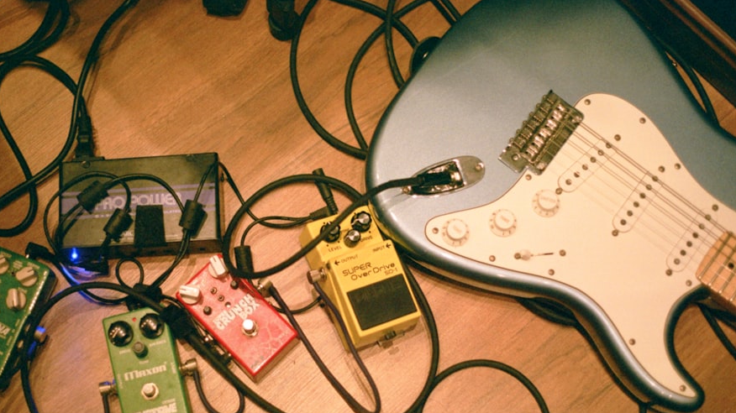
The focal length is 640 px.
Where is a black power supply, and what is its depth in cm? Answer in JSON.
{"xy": [140, 208], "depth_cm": 60.7}
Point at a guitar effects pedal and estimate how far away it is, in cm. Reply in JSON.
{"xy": [362, 278], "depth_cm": 57.2}
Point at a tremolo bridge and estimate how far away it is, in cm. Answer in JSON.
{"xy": [541, 134], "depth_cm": 60.9}
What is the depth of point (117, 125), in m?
0.68
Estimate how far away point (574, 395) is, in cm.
61.7
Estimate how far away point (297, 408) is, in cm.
60.5
